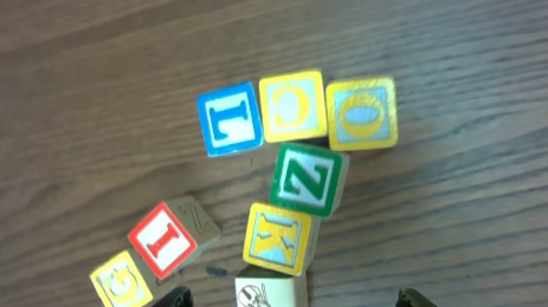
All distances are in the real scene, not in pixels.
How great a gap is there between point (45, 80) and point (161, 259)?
5.77 inches

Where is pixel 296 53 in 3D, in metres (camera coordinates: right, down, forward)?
(0.012, -0.053, 0.206)

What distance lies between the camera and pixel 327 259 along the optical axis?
202mm

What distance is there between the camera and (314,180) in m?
0.17

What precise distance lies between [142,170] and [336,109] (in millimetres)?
128

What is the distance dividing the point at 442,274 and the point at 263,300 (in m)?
0.09

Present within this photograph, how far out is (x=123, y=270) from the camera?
203 millimetres

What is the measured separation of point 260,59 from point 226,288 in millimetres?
131

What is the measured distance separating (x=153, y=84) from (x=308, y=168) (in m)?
0.11

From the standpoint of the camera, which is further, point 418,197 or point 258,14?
point 258,14

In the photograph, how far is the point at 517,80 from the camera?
0.17 meters

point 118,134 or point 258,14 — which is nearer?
point 258,14

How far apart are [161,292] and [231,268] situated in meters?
0.04

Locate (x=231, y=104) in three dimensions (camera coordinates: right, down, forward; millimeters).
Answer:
(-20, -23, 184)

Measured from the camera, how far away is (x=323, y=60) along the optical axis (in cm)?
20.1

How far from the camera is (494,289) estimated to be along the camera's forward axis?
178mm

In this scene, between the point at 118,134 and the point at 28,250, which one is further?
the point at 28,250

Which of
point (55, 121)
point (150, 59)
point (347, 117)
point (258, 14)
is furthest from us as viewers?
point (55, 121)

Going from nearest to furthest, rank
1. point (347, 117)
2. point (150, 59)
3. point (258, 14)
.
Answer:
point (347, 117) < point (258, 14) < point (150, 59)

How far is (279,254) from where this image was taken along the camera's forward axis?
178mm

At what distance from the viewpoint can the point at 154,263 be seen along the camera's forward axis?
0.20 meters

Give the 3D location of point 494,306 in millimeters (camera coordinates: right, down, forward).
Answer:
(107, 75, 178)

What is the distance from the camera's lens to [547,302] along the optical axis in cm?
17.1
